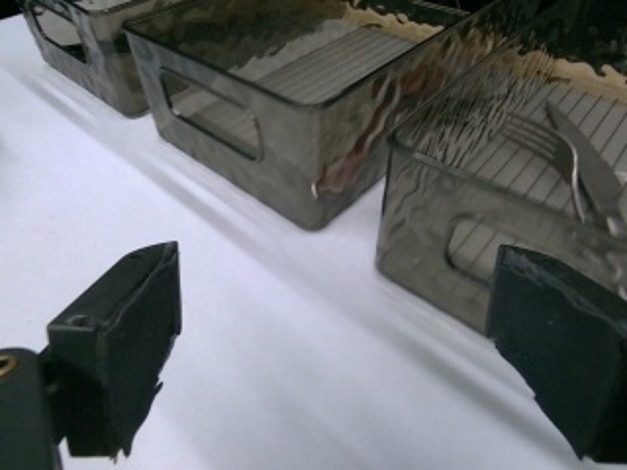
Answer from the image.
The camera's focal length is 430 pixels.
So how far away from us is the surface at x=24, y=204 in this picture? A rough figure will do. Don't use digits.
ten inches
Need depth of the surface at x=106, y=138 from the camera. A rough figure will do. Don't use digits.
twelve inches
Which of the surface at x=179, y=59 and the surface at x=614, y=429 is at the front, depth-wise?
the surface at x=614, y=429
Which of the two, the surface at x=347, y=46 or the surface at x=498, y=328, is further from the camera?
the surface at x=347, y=46
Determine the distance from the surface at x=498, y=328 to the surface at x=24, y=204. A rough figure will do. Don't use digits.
eleven inches
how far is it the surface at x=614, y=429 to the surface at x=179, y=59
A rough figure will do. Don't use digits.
nine inches
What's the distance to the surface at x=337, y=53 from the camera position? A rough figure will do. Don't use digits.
fifteen inches
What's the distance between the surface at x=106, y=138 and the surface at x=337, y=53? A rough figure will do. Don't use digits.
eight inches
